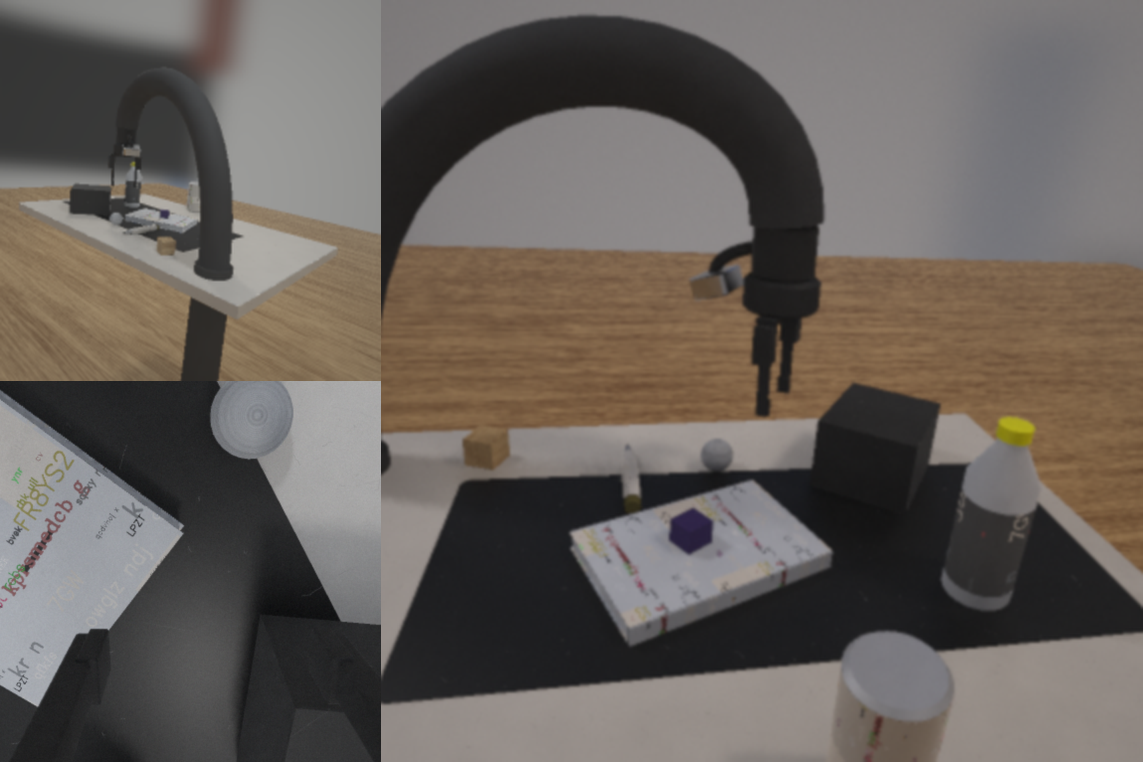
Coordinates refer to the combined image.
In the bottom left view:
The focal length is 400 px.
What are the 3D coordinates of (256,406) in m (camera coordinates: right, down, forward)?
(0.029, -0.072, 0.174)

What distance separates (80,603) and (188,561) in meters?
0.07

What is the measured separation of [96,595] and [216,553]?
2.89 inches

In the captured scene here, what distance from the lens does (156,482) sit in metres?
0.22

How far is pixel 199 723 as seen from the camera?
280 millimetres

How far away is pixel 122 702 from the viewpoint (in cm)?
27.4

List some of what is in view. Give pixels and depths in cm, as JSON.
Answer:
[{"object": "book", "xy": [13, 526], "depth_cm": 21.3}, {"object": "box", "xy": [320, 738], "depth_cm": 17.4}, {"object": "ball", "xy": [252, 415], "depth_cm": 17.5}]

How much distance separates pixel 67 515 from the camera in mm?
211

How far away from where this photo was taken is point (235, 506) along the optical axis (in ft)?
0.75

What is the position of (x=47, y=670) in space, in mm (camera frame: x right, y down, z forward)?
(-87, 60, 243)

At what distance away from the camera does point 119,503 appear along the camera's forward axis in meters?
0.21

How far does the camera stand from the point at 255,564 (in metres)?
0.24

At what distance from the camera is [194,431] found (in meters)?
0.21
